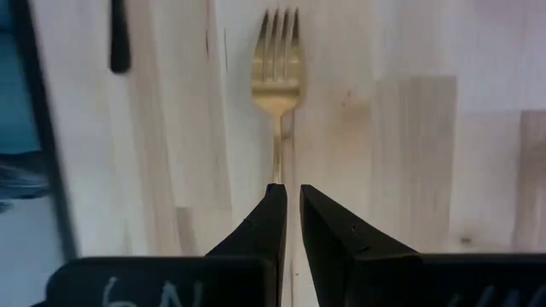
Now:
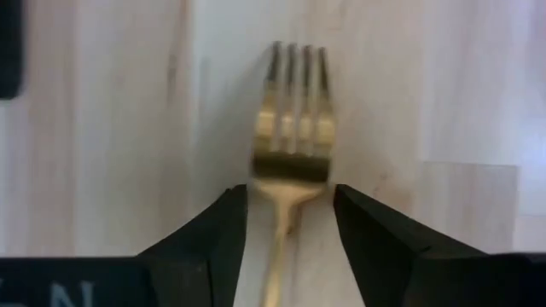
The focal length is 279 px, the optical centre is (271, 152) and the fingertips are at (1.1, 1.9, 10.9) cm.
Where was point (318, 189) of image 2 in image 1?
[295, 101]
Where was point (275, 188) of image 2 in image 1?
[268, 101]
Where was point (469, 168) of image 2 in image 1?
[415, 82]
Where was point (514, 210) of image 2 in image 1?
[455, 109]
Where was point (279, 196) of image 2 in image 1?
[271, 107]
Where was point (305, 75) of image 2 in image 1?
[283, 30]
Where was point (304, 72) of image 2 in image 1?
[282, 28]
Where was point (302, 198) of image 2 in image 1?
[285, 107]
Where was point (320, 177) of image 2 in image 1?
[295, 94]
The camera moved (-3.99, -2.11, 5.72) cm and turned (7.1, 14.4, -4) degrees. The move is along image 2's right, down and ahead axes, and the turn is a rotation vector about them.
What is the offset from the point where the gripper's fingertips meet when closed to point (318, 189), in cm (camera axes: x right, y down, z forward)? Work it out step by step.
Same point in image 1: (295, 101)
Lens distortion: small
Corrected for the turn = (295, 101) rotated by (-7.1, -14.4, 4) degrees = (227, 135)
Disparity in x = 227 - 318 = -91 px
Pixels from centre = 227 - 271 = -44 px
Depth = (focal length * move right - pixels from centre * move ahead) / disparity = (279 * (-3.99) - (-44) * 5.72) / (-91) = (-1113.21 - (-251.68)) / (-91) = -861.53 / (-91) = 9.5 cm
Right of the camera = (x - centre x) * depth / focal length = (318 - 271) * 9.5 / 279 = 1.6 cm
Down from the camera = (y - centre y) * depth / focal length = (189 - 152) * 9.5 / 279 = 1.3 cm
Offset = (right, down, depth) - fingertips = (1.6, 1.3, 9.5) - (1.1, 1.9, 10.9) = (0.5, -0.6, -1.4) cm
Would the fingertips close on that exact spot? maybe
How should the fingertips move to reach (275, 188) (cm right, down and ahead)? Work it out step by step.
Same point in image 1: (268, 101)
Lens distortion: small
Corrected for the turn = (268, 101) rotated by (-7.1, -14.4, 4) degrees = (199, 133)
Disparity in x = 199 - 275 = -76 px
Pixels from centre = 199 - 271 = -72 px
Depth = (focal length * move right - pixels from centre * move ahead) / disparity = (279 * (-3.99) - (-72) * 5.72) / (-76) = (-1113.21 - (-411.84)) / (-76) = -701.37 / (-76) = 9.2 cm
Right of the camera = (x - centre x) * depth / focal length = (275 - 271) * 9.2 / 279 = 0.1 cm
Down from the camera = (y - centre y) * depth / focal length = (188 - 152) * 9.2 / 279 = 1.2 cm
Offset = (right, down, depth) - fingertips = (0.1, 1.2, 9.2) - (1.1, 1.9, 10.9) = (-1.0, -0.7, -1.7) cm
Would the fingertips close on that exact spot? maybe
